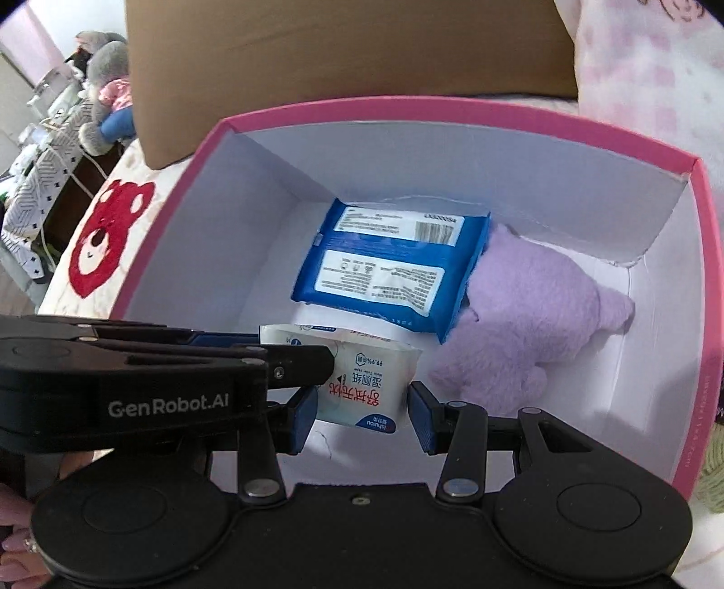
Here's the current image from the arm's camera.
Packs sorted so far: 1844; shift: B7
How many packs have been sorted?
1844 packs have been sorted so far.
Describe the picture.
A black gripper holds a small white pack over an open pink-edged box that contains a blue pack and a purple plush toy.
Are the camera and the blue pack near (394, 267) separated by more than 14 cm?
yes
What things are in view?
gripper, open box, two packs, plush toys
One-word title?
Gripping
